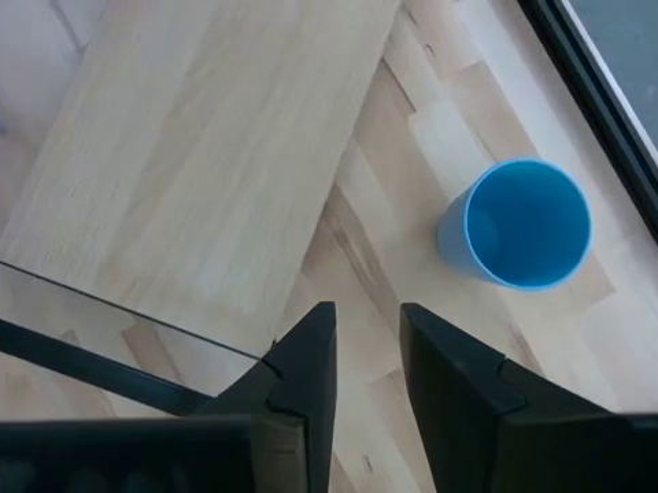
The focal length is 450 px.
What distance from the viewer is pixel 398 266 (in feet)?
1.166

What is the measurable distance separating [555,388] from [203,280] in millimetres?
265

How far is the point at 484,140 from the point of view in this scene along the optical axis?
367 mm

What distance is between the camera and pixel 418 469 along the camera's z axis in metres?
0.343

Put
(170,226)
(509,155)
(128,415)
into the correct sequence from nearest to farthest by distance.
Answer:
(170,226)
(128,415)
(509,155)

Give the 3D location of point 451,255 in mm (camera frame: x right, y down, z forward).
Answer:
(87, 6, 316)

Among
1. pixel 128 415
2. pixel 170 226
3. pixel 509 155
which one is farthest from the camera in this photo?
pixel 509 155

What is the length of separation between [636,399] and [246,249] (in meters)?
0.333

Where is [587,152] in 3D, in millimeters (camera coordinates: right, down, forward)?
(218, -79, 370)

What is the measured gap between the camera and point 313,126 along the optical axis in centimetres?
31.6

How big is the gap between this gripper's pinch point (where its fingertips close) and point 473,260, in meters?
0.170

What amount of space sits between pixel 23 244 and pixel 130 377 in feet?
0.632

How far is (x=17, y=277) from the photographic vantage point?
0.342 metres

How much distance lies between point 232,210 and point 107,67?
0.134 metres

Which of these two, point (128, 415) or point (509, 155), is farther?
point (509, 155)

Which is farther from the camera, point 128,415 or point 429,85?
point 429,85

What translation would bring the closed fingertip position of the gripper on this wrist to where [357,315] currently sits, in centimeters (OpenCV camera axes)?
(1.0, 3.6, 24.2)

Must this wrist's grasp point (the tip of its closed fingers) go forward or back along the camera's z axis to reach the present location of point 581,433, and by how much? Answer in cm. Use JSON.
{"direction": "back", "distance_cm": 6.4}

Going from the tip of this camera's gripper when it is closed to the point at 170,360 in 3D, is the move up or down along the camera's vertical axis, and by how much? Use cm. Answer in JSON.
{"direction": "down", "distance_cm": 6.9}

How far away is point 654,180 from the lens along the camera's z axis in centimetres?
35.2

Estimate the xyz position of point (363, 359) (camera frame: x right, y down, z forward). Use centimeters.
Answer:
(2.8, 8.8, 34.8)

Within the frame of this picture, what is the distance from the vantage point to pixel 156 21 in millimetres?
317

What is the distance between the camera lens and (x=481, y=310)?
355mm

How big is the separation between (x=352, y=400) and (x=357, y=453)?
0.133 feet

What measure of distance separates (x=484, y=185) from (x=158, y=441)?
0.996 feet

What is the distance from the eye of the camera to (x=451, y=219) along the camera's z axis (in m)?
0.294

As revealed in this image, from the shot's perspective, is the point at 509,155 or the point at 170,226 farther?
the point at 509,155
